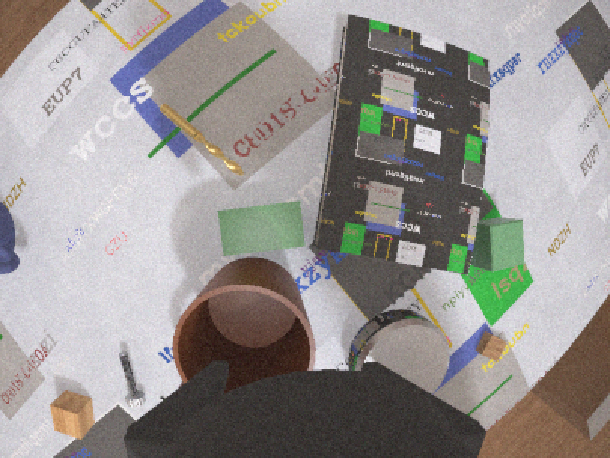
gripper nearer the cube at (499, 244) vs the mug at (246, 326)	the mug
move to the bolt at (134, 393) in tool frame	13.6 centimetres left, 9.9 centimetres down, 13.3 centimetres forward
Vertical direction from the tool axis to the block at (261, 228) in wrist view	up
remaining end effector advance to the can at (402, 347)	11.0 centimetres
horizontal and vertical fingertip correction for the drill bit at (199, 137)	6.7 centimetres left, 12.1 centimetres up
